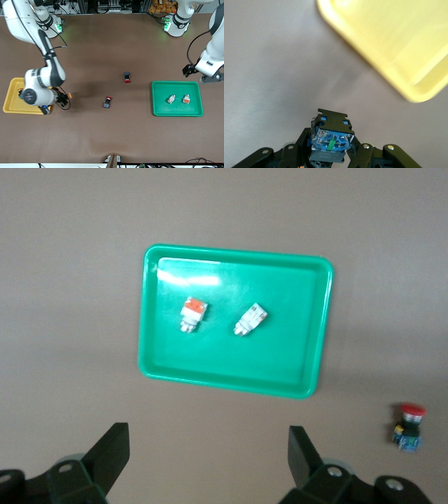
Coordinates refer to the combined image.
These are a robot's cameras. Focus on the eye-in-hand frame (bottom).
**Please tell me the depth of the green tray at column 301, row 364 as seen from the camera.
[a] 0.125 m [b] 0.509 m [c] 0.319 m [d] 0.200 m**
b

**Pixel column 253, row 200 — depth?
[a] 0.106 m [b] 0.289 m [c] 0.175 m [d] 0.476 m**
d

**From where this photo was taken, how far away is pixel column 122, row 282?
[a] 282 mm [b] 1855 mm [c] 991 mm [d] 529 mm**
d

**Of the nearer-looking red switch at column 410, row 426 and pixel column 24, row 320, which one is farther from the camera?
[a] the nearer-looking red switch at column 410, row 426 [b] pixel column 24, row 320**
b

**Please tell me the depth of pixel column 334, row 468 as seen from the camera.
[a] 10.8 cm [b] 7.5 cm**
a

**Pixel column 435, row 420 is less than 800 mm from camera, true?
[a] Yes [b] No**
a

